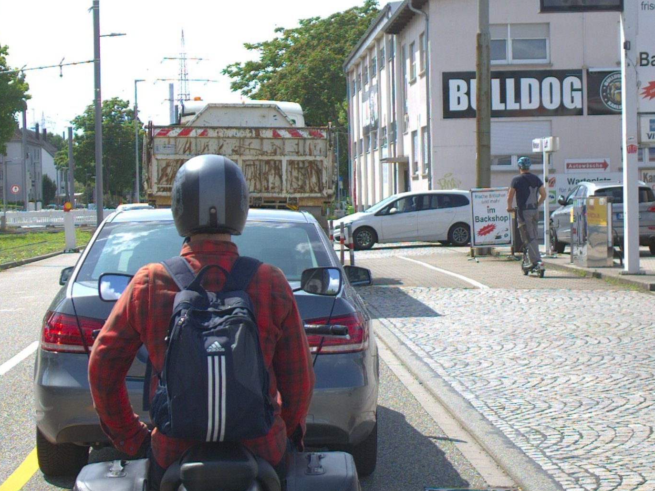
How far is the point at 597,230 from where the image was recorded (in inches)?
1361

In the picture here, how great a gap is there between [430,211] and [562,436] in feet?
119

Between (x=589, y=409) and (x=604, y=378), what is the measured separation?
6.35 feet

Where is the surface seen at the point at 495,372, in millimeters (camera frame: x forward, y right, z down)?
(14125, 1444, 1082)

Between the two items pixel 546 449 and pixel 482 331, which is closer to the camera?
pixel 546 449

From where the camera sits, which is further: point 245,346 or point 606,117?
point 606,117

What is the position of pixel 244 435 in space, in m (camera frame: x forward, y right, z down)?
(4.57, -0.23, 0.53)

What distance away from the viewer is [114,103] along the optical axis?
69.6 m

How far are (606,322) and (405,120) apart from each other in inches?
1804

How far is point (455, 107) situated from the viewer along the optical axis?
4969 centimetres

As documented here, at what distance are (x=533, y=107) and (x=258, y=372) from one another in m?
45.8

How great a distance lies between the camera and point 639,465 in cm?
920

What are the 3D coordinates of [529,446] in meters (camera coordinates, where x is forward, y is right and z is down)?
(10.06, 1.23, 1.22)

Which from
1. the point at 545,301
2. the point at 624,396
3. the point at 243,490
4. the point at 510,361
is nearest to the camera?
the point at 243,490

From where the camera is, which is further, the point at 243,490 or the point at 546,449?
the point at 546,449

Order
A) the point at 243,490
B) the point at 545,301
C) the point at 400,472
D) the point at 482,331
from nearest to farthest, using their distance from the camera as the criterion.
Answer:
the point at 243,490 → the point at 400,472 → the point at 482,331 → the point at 545,301

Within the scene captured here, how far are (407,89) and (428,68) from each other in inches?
290

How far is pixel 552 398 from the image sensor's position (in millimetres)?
12215

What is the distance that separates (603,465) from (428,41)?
46688mm

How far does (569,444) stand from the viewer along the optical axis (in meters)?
10.0

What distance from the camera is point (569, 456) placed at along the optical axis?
31.7 ft

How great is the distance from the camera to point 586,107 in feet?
163

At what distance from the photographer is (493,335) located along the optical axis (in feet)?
57.4
